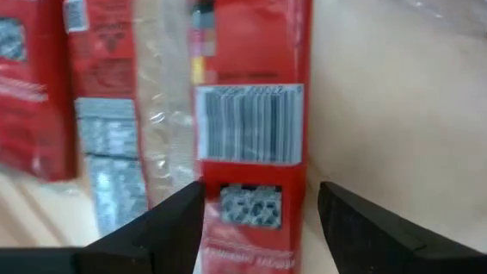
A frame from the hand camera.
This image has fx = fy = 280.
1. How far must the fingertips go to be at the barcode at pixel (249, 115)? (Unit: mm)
32 millimeters
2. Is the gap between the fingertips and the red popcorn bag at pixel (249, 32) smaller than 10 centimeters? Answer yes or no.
Yes
